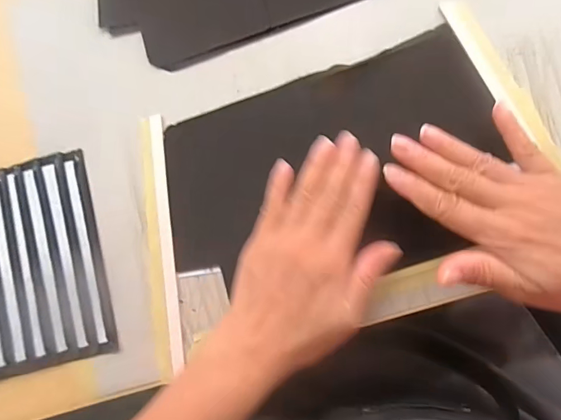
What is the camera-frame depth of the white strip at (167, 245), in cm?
34.4
